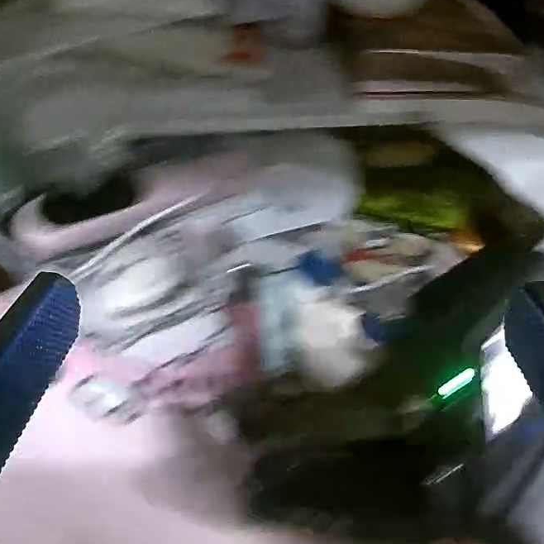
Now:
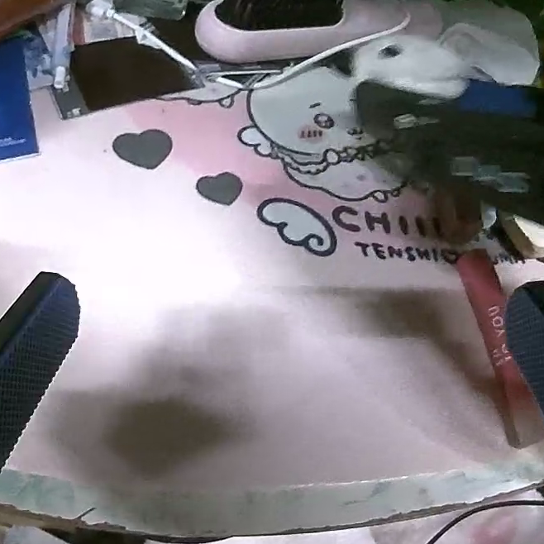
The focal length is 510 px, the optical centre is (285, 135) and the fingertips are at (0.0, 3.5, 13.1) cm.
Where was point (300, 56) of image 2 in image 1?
[111, 237]
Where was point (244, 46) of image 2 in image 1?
[61, 238]
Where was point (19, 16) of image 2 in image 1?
out of view
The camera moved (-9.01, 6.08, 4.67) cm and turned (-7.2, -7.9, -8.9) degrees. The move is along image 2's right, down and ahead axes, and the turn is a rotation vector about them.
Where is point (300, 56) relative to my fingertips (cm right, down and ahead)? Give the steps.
Same point in image 1: (111, 237)
Lens distortion: too large to triangulate
Depth by eye ≈ 32.1 cm
Right of the camera = (x - centre x) × depth / focal length = (300 - 285) × 32.1 / 510 = 0.9 cm
Down from the camera = (y - centre y) × depth / focal length = (56 - 135) × 32.1 / 510 = -5.0 cm
Offset = (right, down, depth) - fingertips = (0.9, -5.0, 32.1) - (0.0, 3.5, 13.1) = (0.9, -8.5, 19.0) cm
If I closed now, would that point be between the fingertips? no
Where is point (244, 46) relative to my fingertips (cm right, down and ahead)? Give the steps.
Same point in image 1: (61, 238)
Lens distortion: too large to triangulate
Depth by eye ≈ 29.1 cm
Right of the camera = (x - centre x) × depth / focal length = (244 - 285) × 29.1 / 510 = -2.3 cm
Down from the camera = (y - centre y) × depth / focal length = (46 - 135) × 29.1 / 510 = -5.1 cm
Offset = (right, down, depth) - fingertips = (-2.3, -5.1, 29.1) - (0.0, 3.5, 13.1) = (-2.3, -8.6, 16.0) cm
If I closed now, would that point be between the fingertips? no
